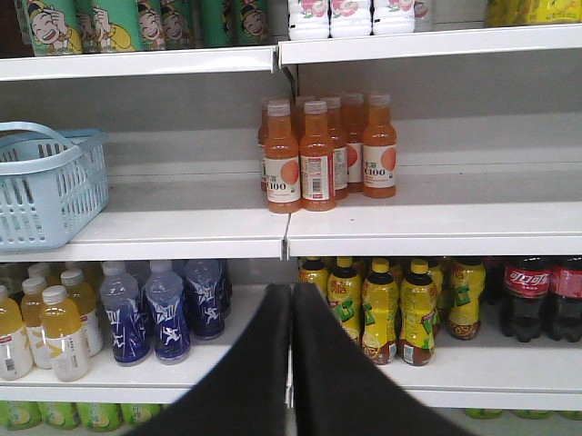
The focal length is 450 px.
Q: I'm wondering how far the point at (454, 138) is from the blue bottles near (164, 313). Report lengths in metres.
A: About 0.711 metres.
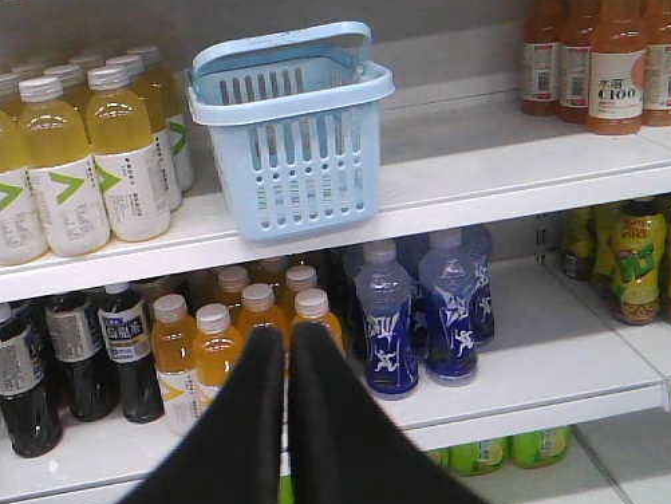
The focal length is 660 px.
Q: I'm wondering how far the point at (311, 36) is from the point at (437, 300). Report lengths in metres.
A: About 0.407 metres.
